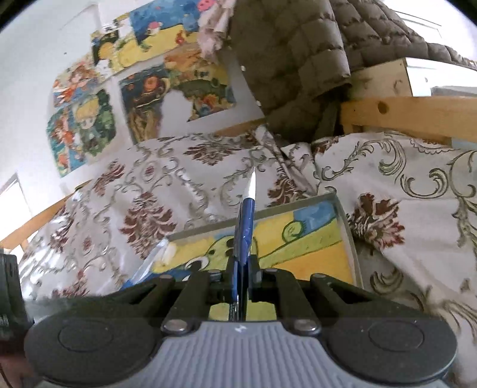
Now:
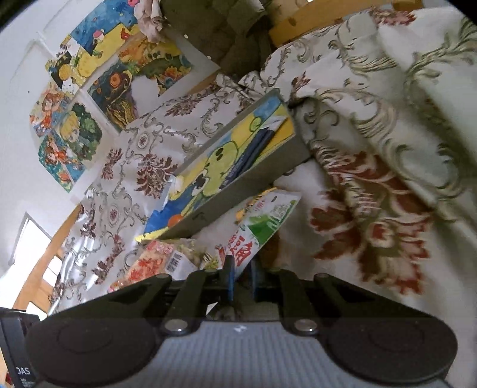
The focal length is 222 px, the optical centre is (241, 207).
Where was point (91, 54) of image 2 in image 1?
[139, 44]
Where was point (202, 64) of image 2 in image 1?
[246, 105]
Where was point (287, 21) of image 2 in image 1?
[376, 103]
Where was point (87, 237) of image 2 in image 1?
[53, 251]
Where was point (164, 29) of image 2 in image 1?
[221, 50]
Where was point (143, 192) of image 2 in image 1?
[127, 237]
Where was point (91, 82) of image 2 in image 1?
[126, 74]
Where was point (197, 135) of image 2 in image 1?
[212, 200]
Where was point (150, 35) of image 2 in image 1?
[205, 50]
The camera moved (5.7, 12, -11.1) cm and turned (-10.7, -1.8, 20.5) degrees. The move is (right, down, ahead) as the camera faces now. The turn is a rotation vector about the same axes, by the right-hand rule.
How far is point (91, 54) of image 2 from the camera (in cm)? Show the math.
In image 1: (139, 44)
Lens distortion: too large to triangulate
Depth ≈ 77.3 cm
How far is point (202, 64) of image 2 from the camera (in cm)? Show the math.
In image 1: (246, 105)
Lens distortion: too large to triangulate
Depth ≈ 96.0 cm
